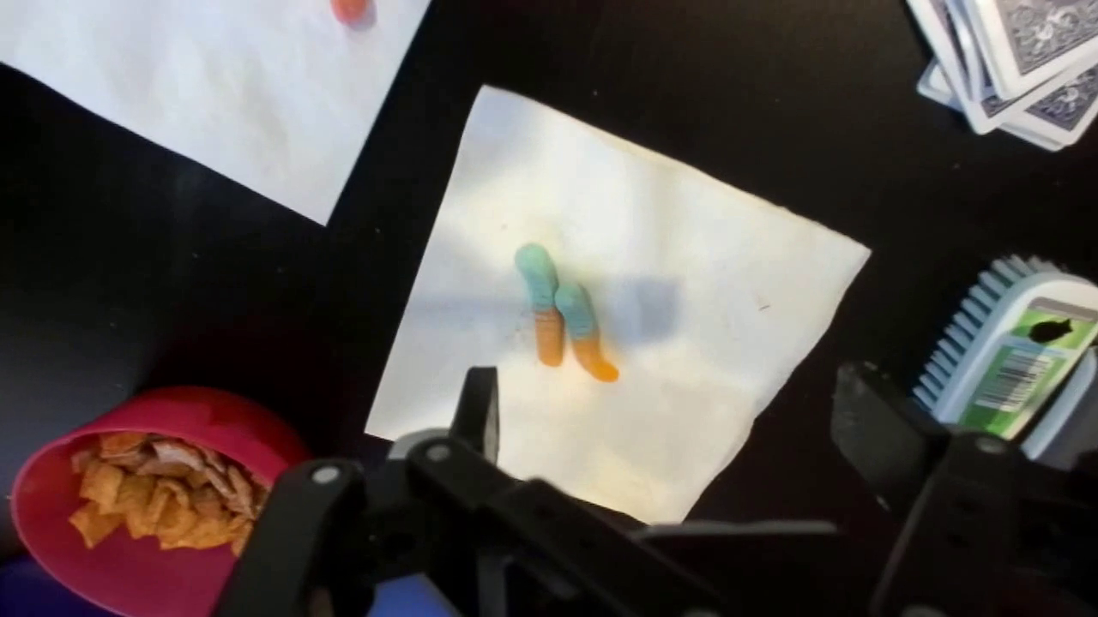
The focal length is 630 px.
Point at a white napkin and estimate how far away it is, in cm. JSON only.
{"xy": [714, 275], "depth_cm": 25.6}
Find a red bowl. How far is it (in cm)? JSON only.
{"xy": [142, 581], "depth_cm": 29.9}
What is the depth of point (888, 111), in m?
0.23
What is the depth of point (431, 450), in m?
0.11
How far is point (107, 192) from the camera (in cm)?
23.9
